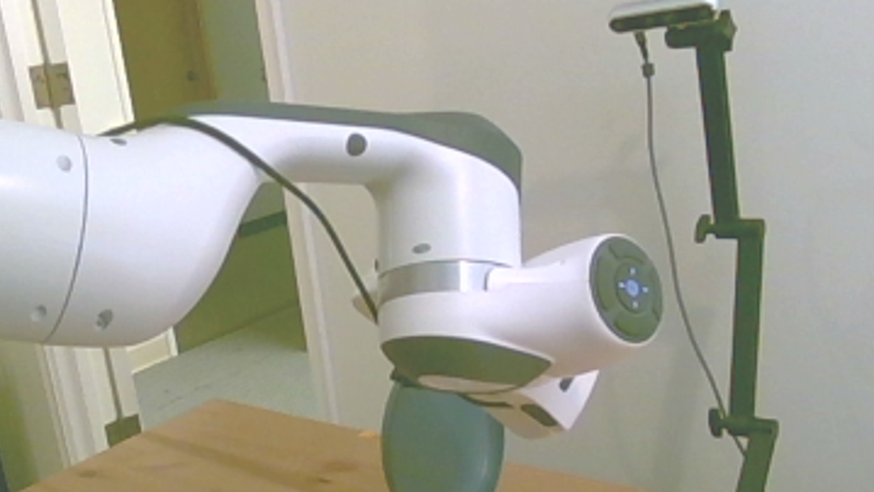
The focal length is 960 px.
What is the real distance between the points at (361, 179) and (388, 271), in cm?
6.2
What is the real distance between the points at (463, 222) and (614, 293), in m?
0.101
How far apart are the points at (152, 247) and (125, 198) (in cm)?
2.6
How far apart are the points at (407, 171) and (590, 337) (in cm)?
15.2
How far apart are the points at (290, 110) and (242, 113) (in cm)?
3.4
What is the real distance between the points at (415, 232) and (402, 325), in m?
0.059
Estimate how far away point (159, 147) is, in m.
0.481
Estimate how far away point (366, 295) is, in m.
0.769
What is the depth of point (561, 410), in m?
0.726
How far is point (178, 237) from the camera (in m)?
0.463
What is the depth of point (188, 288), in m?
0.471
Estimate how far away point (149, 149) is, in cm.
47.6
